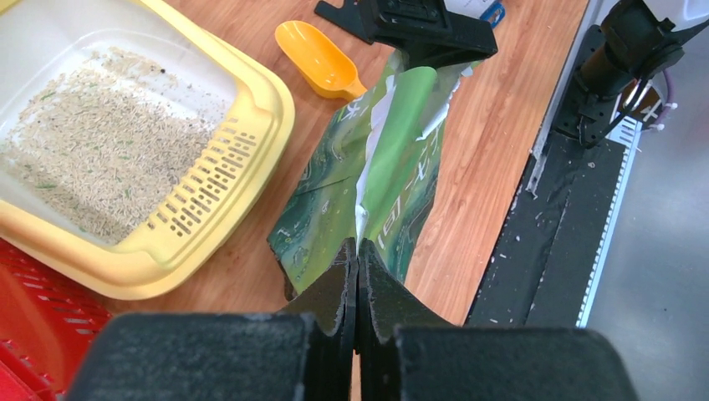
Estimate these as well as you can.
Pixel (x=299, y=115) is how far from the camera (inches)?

Maybe 18.9 inches.

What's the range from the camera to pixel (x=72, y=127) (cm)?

I'd say 44.9 centimeters.

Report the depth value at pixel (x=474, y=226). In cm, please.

That's 45.2 centimeters.

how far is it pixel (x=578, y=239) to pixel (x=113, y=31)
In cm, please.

It comes to 66.4 centimeters.

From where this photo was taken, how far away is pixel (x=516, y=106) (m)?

Maybe 0.506 meters.

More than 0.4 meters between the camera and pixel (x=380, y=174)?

no

